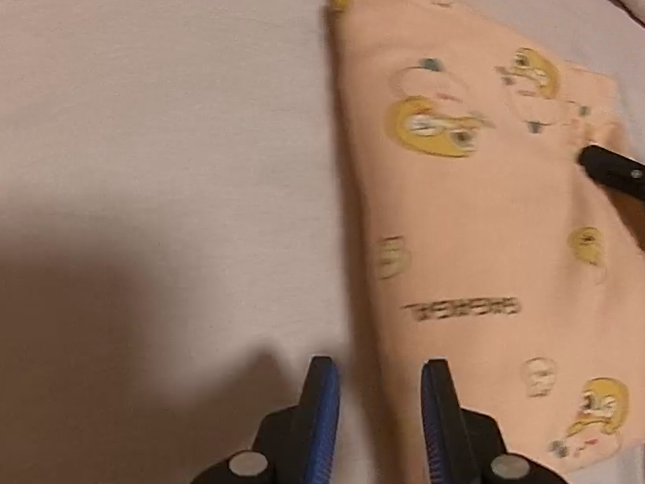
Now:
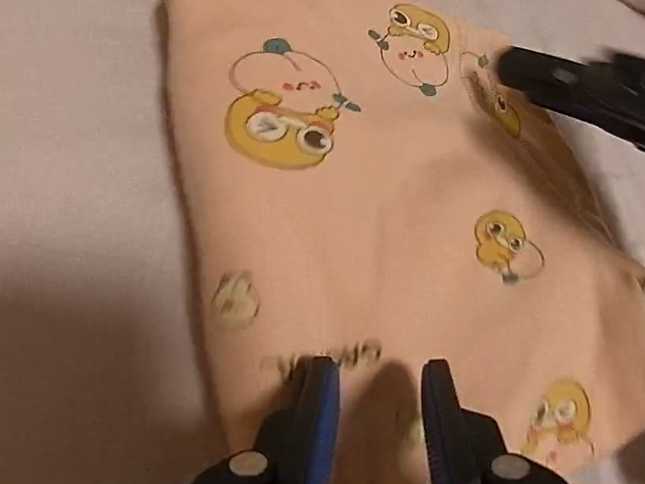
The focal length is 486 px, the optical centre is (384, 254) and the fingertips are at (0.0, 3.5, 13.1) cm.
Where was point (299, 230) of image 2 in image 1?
[443, 215]
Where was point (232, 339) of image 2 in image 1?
[388, 288]
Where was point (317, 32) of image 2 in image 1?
[461, 59]
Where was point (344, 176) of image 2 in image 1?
[479, 179]
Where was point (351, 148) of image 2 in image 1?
[485, 153]
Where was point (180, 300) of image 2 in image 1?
[342, 256]
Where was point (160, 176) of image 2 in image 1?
[331, 151]
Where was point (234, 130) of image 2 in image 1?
[397, 125]
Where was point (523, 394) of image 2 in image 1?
[578, 383]
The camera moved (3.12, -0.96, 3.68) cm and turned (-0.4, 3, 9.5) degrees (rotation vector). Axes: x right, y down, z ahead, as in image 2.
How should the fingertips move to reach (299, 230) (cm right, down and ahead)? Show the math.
Same point in image 1: (443, 215)
Lens distortion: small
Without the rotation = (443, 215) rotated by (0.4, -3, -9.5) degrees = (410, 205)
Disparity in x = 410 - 299 = 111 px
Pixels from centre = 410 - 384 = 26 px
Depth = (focal length * move right - pixels from centre * move ahead) / disparity = (486 * 3.12 - 26 * 3.68) / 111 = (1516.32 - 95.68) / 111 = 1420.64 / 111 = 12.8 cm
Right of the camera = (x - centre x) * depth / focal length = (299 - 384) * 12.8 / 486 = -2.2 cm
Down from the camera = (y - centre y) * depth / focal length = (230 - 254) * 12.8 / 486 = -0.6 cm
From the fingertips = (right, down, depth) - fingertips = (-2.2, -0.6, 12.8) - (0.0, 3.5, 13.1) = (-2.2, -4.1, -0.3) cm
Between the fingers? no
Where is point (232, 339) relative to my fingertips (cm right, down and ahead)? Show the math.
Same point in image 1: (388, 288)
Lens distortion: small
Without the rotation = (388, 288) rotated by (0.4, -3, -9.5) degrees = (368, 286)
Disparity in x = 368 - 232 = 136 px
Pixels from centre = 368 - 384 = -16 px
Depth = (focal length * move right - pixels from centre * move ahead) / disparity = (486 * 3.12 - (-16) * 3.68) / 136 = (1516.32 - (-58.88)) / 136 = 1575.2 / 136 = 11.6 cm
Right of the camera ≈ -3.8 cm
Down from the camera ≈ 2.1 cm
From the fingertips = (right, down, depth) - fingertips = (-3.8, 2.1, 11.6) - (0.0, 3.5, 13.1) = (-3.8, -1.4, -1.5) cm
Between the fingers? maybe
